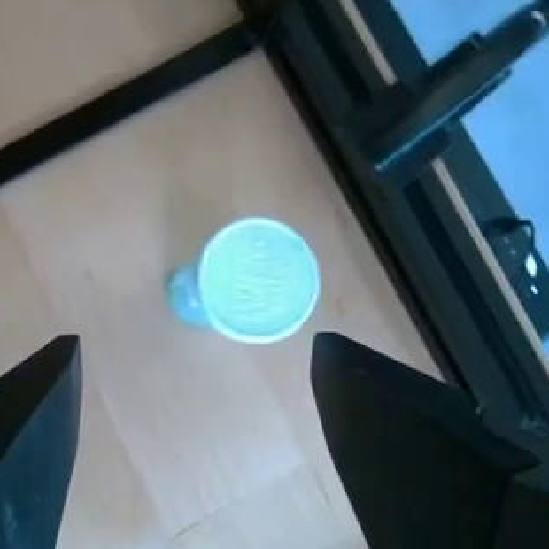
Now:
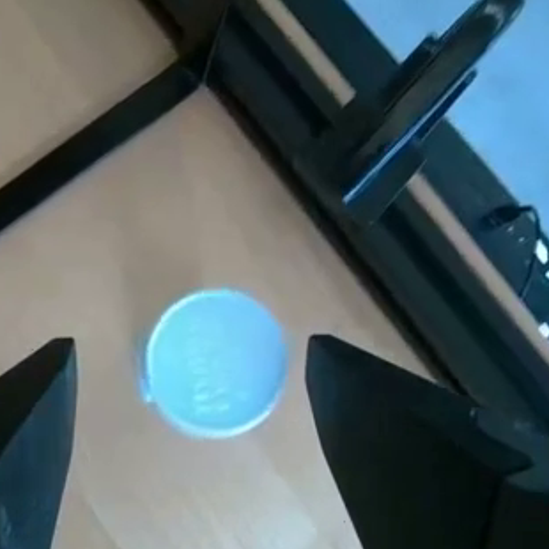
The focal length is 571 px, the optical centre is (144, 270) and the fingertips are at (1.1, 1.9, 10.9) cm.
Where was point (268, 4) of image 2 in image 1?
out of view
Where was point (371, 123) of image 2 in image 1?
[409, 104]
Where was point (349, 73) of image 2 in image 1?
[391, 58]
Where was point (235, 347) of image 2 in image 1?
[278, 268]
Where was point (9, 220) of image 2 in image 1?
[71, 143]
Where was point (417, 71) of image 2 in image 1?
[459, 63]
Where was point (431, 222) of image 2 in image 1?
[449, 202]
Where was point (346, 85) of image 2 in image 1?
[388, 68]
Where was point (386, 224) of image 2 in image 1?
[408, 197]
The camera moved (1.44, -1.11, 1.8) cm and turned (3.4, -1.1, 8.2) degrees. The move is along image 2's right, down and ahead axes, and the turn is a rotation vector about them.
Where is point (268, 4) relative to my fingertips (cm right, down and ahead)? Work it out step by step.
Match in image 1: out of view, so can't triangulate
Depth ≈ 16.1 cm
Right of the camera = (x − centre x) × depth / focal length = (268 − 144) × 16.1 / 571 = 3.5 cm
Down from the camera = (y − centre y) × depth / focal length = (4 − 270) × 16.1 / 571 = -7.5 cm
From the fingertips = (right, down, depth) − fingertips = (3.5, -7.5, 16.1) − (1.1, 1.9, 10.9) = (2.4, -9.4, 5.2) cm
If I closed now, would that point be between the fingertips? no
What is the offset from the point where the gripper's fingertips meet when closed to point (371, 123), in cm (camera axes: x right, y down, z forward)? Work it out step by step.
Match in image 1: (409, 104)
Lens distortion: small, but the parallax is too slight for a reliable depth
Depth ≈ 14.0 cm
Right of the camera = (x − centre x) × depth / focal length = (371 − 144) × 14.0 / 571 = 5.6 cm
Down from the camera = (y − centre y) × depth / focal length = (123 − 270) × 14.0 / 571 = -3.6 cm
From the fingertips = (right, down, depth) − fingertips = (5.6, -3.6, 14.0) − (1.1, 1.9, 10.9) = (4.5, -5.5, 3.1) cm
If I closed now, would that point be between the fingertips? no
